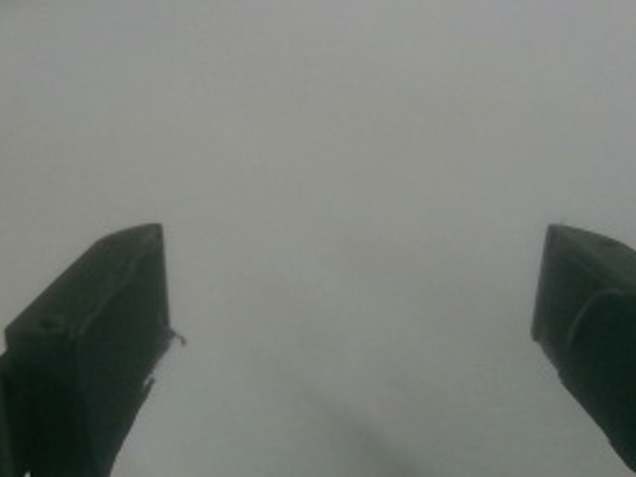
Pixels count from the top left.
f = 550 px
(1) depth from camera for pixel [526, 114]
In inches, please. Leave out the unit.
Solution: 9.4
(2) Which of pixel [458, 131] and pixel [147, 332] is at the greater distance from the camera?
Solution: pixel [458, 131]
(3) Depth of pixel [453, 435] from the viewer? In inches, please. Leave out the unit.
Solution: 5.9
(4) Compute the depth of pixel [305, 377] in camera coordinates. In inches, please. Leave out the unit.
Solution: 6.3
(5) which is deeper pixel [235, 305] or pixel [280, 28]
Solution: pixel [280, 28]
